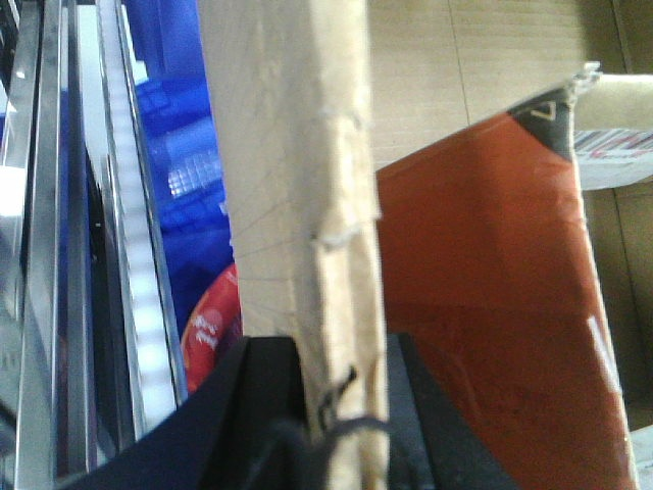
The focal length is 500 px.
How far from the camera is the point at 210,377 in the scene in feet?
0.295

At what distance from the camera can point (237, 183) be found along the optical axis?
0.530 feet

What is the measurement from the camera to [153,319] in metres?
0.438

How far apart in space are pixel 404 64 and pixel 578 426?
0.226 meters

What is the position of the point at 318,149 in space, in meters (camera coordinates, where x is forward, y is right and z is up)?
(0.073, 0.001, 0.011)

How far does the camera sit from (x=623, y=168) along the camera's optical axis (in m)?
0.226

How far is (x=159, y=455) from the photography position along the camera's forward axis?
67mm

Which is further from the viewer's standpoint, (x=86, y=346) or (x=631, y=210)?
(x=86, y=346)

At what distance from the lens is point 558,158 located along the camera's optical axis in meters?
0.131

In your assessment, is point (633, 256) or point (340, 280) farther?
point (633, 256)

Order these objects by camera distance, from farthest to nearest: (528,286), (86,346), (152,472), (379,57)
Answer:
(86,346) → (379,57) → (528,286) → (152,472)

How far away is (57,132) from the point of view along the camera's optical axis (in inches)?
20.36

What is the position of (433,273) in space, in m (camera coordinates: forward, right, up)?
(0.186, 0.044, -0.019)

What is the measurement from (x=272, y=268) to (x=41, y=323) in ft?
1.114

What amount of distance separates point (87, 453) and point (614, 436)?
348mm

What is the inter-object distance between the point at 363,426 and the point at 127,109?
62.8 cm

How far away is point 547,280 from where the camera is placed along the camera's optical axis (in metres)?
0.135

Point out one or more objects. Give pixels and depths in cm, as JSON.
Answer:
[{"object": "cardboard box", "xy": [297, 184], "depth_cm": 8.4}, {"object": "roller track", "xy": [144, 307], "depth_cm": 44.5}]
